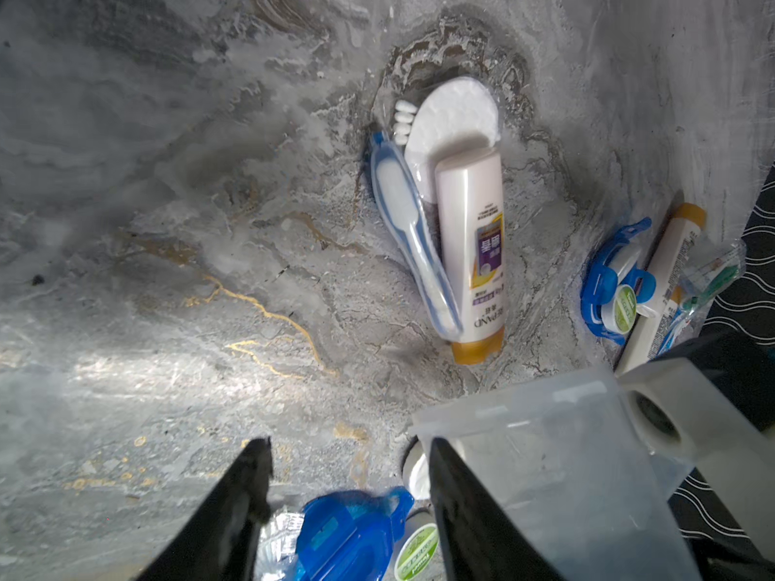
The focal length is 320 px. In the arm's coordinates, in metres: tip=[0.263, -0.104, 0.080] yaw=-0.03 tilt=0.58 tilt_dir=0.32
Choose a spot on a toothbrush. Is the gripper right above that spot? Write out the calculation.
Toothbrush: at (410, 236)
Going straight down, the gripper lands at: (271, 352)
Gap right in the image ~ 0.073 m
Gap up in the image ~ 0.047 m
Image right, in the arm's axes = (cos(yaw), sin(yaw)) = (cos(-0.03), sin(-0.03)) = (1.000, -0.030)
Image up, in the arm's axes = (-sin(yaw), cos(yaw)) = (0.030, 1.000)
Move = gap right * image right + gap up * image up = 0.073 * (1.000, -0.030) + 0.047 * (0.030, 1.000) = (0.074, 0.045) m
Target = tip + move = (0.263, -0.104) + (0.074, 0.045) = (0.337, -0.059) m
Length of the move = sqrt(0.074**2 + 0.045**2) = 0.087 m
Lined up (within 0.02 m)? 0.087 >= 0.02, so no
